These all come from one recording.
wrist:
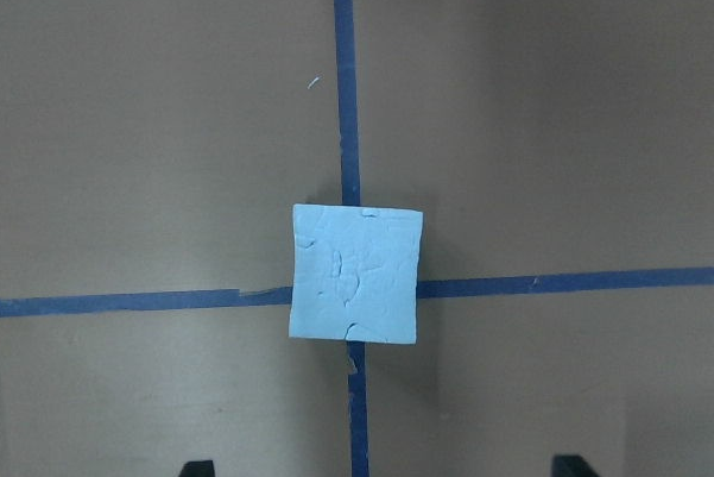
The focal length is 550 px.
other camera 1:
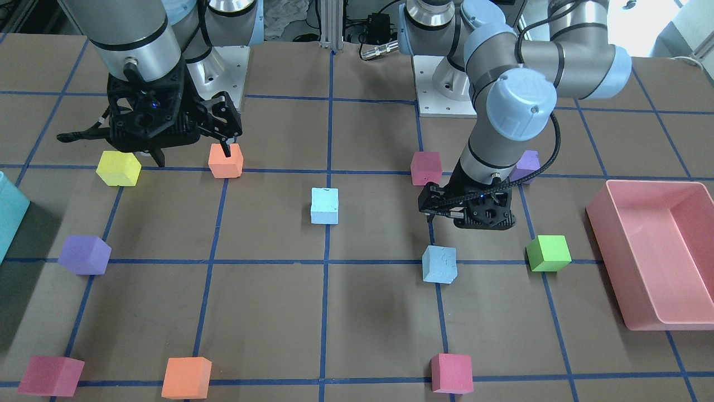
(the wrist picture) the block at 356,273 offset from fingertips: 0.5 cm to the left / 4.7 cm up / 9.1 cm forward
